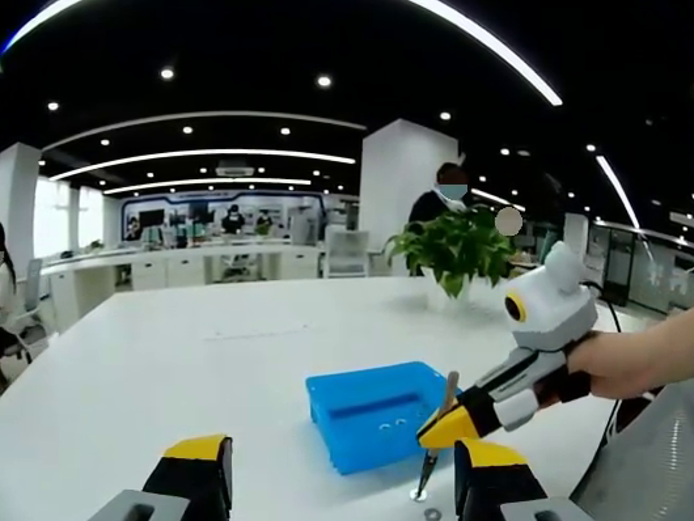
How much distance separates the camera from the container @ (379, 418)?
~297mm.

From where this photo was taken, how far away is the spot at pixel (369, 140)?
~3766mm.

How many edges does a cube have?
12 edges

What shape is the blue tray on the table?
The blue tray is roughly rectangular.

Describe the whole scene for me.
This is a wide view of an open office with a dark ceiling and bright curved strip lights. In front is a large white table where a hand holds a white, black and yellow gripping device near the table surface. Desks and several people can be seen further back.

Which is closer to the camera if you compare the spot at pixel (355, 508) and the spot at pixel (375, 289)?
The spot at pixel (355, 508).

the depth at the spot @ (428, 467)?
~173mm.

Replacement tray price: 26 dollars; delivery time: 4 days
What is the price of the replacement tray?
26 dollars

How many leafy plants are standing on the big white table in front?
There is one leafy plant on the table.

